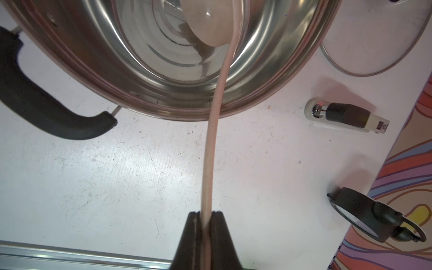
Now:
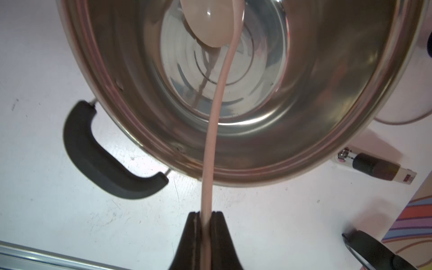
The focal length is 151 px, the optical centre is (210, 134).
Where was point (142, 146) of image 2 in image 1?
[79, 78]
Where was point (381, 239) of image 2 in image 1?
[365, 196]
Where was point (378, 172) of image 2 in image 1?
[349, 119]
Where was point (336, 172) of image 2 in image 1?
[313, 130]
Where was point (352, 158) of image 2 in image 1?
[325, 110]
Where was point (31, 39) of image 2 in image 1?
out of view
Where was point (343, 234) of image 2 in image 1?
[328, 194]
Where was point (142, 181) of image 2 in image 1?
[82, 118]
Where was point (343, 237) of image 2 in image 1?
[328, 196]
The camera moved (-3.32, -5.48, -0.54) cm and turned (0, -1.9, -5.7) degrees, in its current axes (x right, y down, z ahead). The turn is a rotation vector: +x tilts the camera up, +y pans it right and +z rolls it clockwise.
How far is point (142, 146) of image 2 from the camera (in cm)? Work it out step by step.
In image 1: (79, 78)
Lens distortion: small
Without the rotation = (79, 78) rotated by (0, 1.9, 5.7) degrees = (93, 67)
Shift in y = 67 − 146 = -79 px
Pixels from centre = 67 − 134 = -67 px
Depth = (focal length × move down − pixels from centre × move ahead) ÷ shift = (151 × (-5.48) − (-67) × (-0.54)) ÷ (-79) = (-827.48 − 36.18) ÷ (-79) = -863.66 ÷ (-79) = 10.9 cm
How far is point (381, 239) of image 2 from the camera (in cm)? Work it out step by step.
In image 1: (365, 196)
Lens distortion: small, but non-square pixels can throw off triangulation
Depth ≈ 34.8 cm
